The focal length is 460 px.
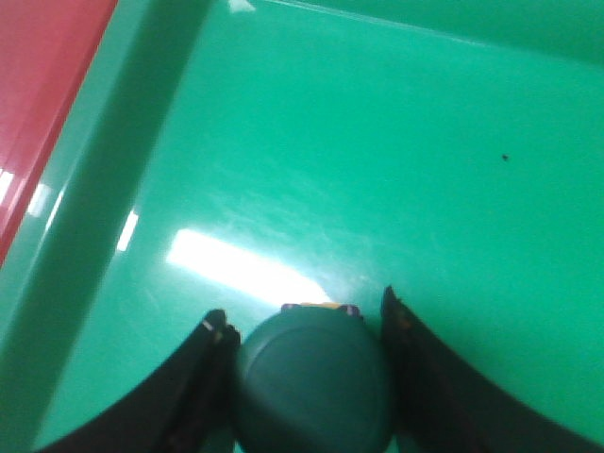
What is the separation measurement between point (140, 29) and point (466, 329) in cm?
17.2

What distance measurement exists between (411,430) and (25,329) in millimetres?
154

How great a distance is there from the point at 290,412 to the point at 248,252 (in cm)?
10.4

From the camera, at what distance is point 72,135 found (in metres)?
0.179

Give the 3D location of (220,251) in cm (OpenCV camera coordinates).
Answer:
(-3.2, 1.5, 19.0)

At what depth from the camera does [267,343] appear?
96 millimetres

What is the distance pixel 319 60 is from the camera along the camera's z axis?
0.205m

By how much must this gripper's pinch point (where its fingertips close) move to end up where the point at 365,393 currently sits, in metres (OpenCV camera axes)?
(0.010, 0.001, -0.029)

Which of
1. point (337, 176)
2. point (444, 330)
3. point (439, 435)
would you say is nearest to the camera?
point (439, 435)

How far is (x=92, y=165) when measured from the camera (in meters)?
0.181

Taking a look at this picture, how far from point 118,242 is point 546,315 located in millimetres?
168

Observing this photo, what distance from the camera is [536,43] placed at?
0.188 metres

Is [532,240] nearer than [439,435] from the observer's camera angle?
No

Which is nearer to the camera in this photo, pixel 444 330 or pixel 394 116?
pixel 444 330

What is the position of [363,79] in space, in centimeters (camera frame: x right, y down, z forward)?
(2.8, -5.8, 20.0)

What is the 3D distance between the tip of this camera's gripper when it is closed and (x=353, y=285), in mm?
66

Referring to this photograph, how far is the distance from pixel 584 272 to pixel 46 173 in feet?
0.666

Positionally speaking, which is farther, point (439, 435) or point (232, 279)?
point (232, 279)

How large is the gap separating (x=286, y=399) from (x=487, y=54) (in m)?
0.167

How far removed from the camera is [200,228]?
0.632 ft

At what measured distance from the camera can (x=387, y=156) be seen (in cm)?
19.1

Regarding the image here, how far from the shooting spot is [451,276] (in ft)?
0.580

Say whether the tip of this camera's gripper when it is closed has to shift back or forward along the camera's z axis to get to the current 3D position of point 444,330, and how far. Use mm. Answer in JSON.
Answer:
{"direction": "forward", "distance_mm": 54}

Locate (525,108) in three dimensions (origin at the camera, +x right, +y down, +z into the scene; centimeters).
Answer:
(9.1, -4.3, 18.8)

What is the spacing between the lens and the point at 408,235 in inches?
7.20

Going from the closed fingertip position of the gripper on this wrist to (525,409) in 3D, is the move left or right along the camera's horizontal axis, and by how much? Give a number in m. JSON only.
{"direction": "right", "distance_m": 0.031}

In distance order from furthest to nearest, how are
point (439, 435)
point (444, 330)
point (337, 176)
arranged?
point (337, 176) → point (444, 330) → point (439, 435)
